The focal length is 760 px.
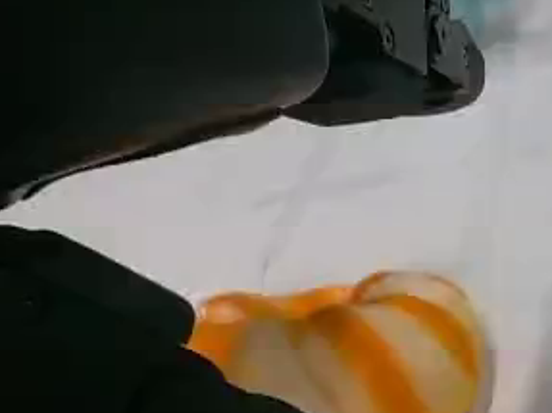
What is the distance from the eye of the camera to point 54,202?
48.6cm

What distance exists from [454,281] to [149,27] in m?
0.22

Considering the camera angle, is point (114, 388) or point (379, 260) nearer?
point (114, 388)

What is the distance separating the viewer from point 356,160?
37.7cm

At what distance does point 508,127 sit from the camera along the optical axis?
34.8cm

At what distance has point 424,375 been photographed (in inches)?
7.76

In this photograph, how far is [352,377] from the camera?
7.45 inches

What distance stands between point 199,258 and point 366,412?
0.18 meters

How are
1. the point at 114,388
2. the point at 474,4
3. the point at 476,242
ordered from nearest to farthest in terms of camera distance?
1. the point at 114,388
2. the point at 476,242
3. the point at 474,4

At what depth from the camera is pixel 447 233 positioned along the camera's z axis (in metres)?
0.30

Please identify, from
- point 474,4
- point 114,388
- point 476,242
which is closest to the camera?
point 114,388

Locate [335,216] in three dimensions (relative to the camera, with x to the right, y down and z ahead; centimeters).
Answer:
(2.7, 0.5, 34.1)

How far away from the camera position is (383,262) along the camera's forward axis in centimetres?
29.6

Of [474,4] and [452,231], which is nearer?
[452,231]

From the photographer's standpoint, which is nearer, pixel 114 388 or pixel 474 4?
pixel 114 388

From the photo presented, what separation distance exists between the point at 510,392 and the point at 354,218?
0.431 feet

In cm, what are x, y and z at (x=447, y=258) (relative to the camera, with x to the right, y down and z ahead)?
(6.5, 2.0, 28.3)

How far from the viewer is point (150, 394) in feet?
0.32

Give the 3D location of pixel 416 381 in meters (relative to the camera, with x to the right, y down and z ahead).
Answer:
(0.037, 0.047, 0.196)

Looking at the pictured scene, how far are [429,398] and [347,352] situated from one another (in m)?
0.03

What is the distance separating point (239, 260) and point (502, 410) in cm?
15.6

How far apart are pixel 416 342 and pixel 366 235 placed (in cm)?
11.8

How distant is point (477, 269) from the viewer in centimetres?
27.0
